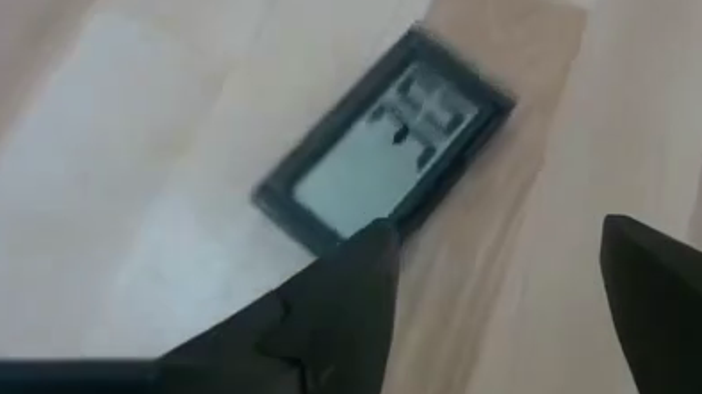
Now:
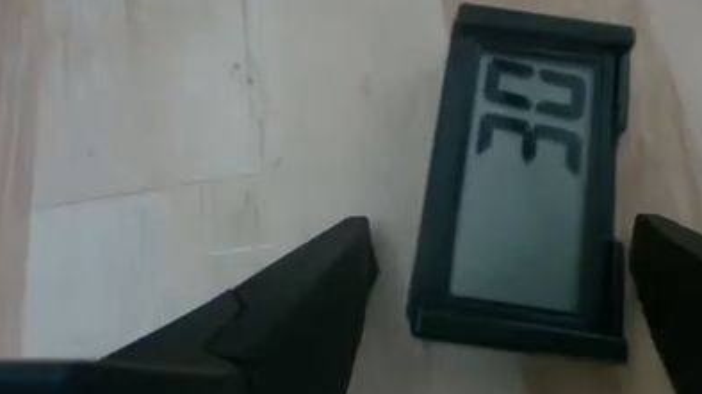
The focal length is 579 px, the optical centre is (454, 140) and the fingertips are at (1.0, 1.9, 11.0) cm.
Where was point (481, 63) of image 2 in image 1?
[410, 66]
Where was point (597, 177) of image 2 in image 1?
[428, 181]
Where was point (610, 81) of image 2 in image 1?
[479, 123]
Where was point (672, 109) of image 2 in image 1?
[527, 177]
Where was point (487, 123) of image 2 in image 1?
[385, 106]
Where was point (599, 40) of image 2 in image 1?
[484, 96]
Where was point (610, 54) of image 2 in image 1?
[491, 106]
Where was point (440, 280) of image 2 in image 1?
[287, 186]
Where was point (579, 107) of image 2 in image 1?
[451, 130]
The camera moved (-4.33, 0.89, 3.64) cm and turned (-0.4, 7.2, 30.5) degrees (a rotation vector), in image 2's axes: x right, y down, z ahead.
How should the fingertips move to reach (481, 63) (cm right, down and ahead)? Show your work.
In image 1: (410, 66)
Lens distortion: small
Corrected for the turn = (410, 66) rotated by (0.4, -7.2, -30.5) degrees = (306, 113)
Disparity in x = 306 - 481 = -175 px
Pixels from centre = 306 - 454 = -148 px
Depth = (focal length * move right - pixels from centre * move ahead) / disparity = (579 * (-4.33) - (-148) * 3.64) / (-175) = (-2507.07 - (-538.72)) / (-175) = -1968.35 / (-175) = 11.2 cm
Right of the camera = (x - centre x) * depth / focal length = (481 - 454) * 11.2 / 579 = 0.5 cm
Down from the camera = (y - centre y) * depth / focal length = (63 - 140) * 11.2 / 579 = -1.5 cm
From the fingertips = (right, down, depth) - fingertips = (0.5, -1.5, 11.2) - (1.0, 1.9, 11.0) = (-0.5, -3.4, 0.2) cm
Between the fingers? no
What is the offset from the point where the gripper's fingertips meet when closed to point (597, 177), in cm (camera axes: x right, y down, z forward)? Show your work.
In image 1: (428, 181)
Lens distortion: small
Corrected for the turn = (428, 181) rotated by (0.4, -7.2, -30.5) degrees = (382, 204)
Disparity in x = 382 - 597 = -215 px
Pixels from centre = 382 - 454 = -72 px
Depth = (focal length * move right - pixels from centre * move ahead) / disparity = (579 * (-4.33) - (-72) * 3.64) / (-215) = (-2507.07 - (-262.08)) / (-215) = -2244.99 / (-215) = 10.4 cm
Right of the camera = (x - centre x) * depth / focal length = (597 - 454) * 10.4 / 579 = 2.6 cm
Down from the camera = (y - centre y) * depth / focal length = (177 - 140) * 10.4 / 579 = 0.7 cm
From the fingertips = (right, down, depth) - fingertips = (2.6, 0.7, 10.4) - (1.0, 1.9, 11.0) = (1.6, -1.2, -0.6) cm
Between the fingers? maybe
